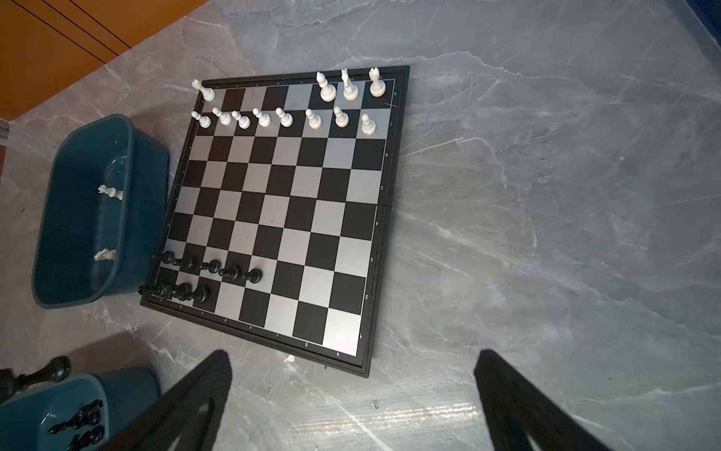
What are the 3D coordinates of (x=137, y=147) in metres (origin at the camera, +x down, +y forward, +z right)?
(-0.091, 0.351, -0.298)

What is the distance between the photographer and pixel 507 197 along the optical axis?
25.6cm

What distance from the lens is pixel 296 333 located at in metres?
0.27

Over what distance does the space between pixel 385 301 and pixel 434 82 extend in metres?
0.25

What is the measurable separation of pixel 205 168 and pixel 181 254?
11.4 centimetres

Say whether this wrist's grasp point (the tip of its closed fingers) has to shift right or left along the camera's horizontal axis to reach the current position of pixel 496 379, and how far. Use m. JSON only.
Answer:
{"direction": "right", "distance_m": 0.048}

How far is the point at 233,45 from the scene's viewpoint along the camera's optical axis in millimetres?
419

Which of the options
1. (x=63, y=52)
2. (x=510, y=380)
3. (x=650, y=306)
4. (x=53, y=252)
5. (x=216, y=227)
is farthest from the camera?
(x=63, y=52)

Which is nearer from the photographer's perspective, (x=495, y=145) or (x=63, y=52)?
(x=495, y=145)

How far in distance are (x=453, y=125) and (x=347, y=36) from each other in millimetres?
198

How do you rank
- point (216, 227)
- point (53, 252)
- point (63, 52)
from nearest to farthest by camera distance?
point (216, 227)
point (53, 252)
point (63, 52)

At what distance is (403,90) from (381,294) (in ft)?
0.71

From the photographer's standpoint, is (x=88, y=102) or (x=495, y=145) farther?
(x=88, y=102)

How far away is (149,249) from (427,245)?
1.200ft

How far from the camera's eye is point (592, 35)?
0.26m

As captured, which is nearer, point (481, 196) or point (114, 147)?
point (481, 196)

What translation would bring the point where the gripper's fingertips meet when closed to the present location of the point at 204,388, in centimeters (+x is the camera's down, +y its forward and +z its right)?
(0.0, -1.5, -4.5)

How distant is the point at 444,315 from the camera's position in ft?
0.82

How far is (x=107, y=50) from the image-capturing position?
51.7 centimetres

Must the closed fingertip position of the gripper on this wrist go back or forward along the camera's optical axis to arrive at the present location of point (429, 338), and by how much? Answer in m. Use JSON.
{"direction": "forward", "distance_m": 0.157}

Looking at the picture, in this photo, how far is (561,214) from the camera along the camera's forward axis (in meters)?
0.24

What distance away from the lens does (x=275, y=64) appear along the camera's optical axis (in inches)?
15.08

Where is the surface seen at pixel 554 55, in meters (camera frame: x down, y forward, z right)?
(-0.163, 0.270, 0.217)

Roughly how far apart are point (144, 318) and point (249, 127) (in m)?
0.29

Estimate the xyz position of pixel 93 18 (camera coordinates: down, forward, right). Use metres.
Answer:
(-0.345, 0.465, -0.477)

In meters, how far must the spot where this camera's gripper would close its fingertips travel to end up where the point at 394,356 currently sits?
0.19

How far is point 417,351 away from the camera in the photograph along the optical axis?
25.1cm
